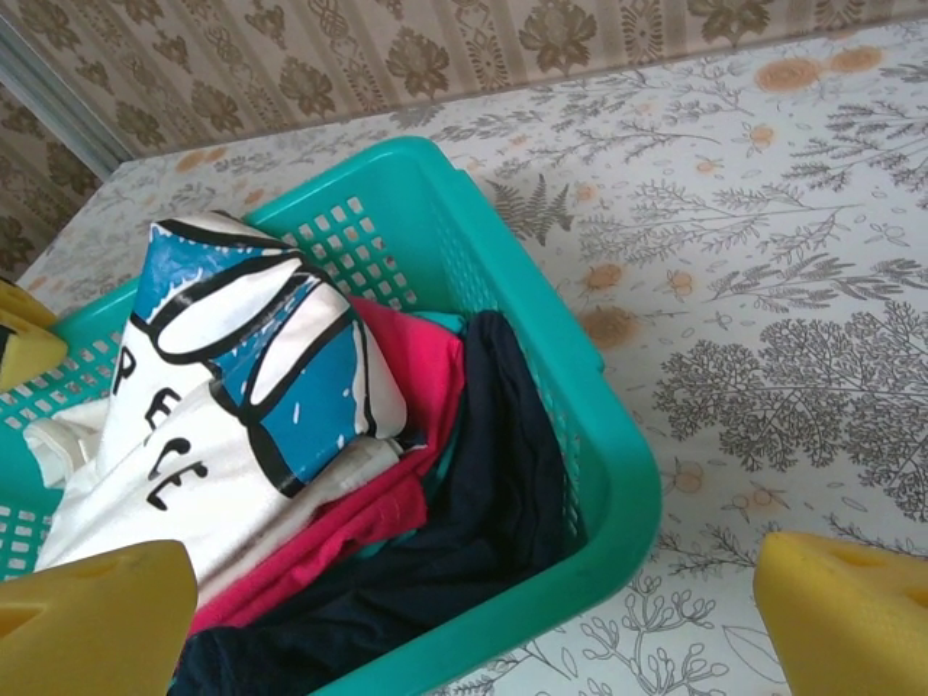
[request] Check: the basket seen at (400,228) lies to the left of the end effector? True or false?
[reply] true
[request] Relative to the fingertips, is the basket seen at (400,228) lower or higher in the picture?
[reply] The basket seen at (400,228) is higher in the picture.
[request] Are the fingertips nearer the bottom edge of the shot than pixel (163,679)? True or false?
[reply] False.
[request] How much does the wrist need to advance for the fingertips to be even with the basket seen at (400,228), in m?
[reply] Roughly 0.258 meters ahead of the tips.
